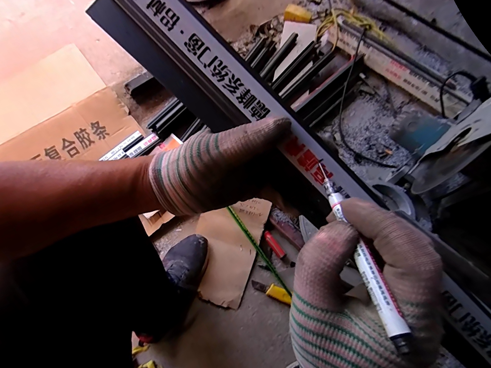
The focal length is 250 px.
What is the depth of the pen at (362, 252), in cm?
16.2
